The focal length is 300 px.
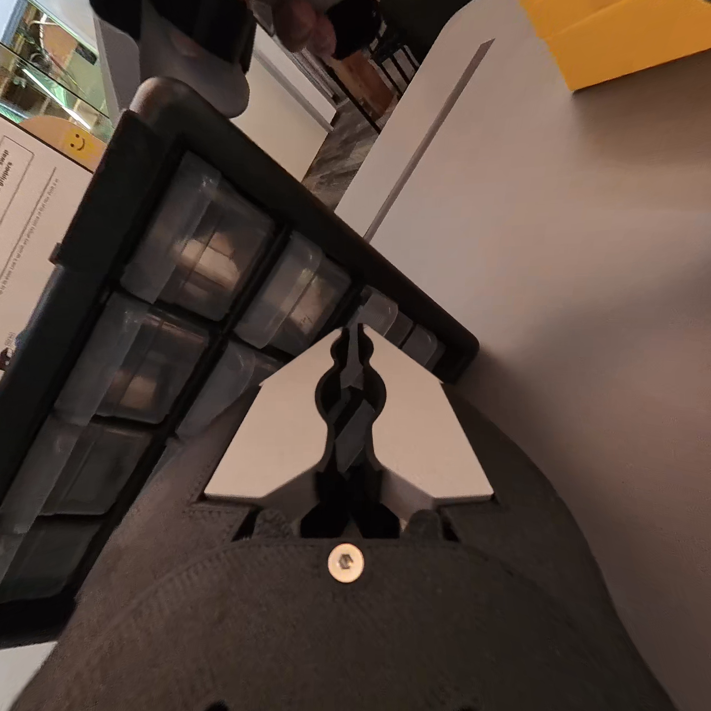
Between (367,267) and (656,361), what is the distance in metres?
0.15

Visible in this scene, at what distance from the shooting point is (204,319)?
0.14 meters

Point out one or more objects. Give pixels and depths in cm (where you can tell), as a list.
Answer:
- grey table [558,269]: 19.8 cm
- clear drawer [379,313]
- yellow bin [615,38]: 19.8 cm
- black cabinet [269,184]: 11.2 cm

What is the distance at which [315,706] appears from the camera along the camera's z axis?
0.04 meters

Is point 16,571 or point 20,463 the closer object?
point 20,463

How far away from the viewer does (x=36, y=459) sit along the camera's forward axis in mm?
119

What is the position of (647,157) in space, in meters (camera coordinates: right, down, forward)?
(0.181, -0.122, 0.184)

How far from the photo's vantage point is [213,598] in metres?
0.05

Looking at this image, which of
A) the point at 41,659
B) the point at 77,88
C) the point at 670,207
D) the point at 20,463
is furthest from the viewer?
the point at 77,88

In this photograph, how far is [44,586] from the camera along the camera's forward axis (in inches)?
6.13

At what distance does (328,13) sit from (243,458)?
8.13 inches

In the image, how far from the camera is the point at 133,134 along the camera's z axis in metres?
0.09

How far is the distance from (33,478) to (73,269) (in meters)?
0.09

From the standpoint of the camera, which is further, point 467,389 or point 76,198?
point 76,198

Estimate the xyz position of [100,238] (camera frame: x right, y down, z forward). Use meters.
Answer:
(-0.083, -0.038, 0.097)

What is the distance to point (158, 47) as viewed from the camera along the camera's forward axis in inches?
5.09

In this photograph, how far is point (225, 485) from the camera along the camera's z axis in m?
0.07

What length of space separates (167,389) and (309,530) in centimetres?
15.9
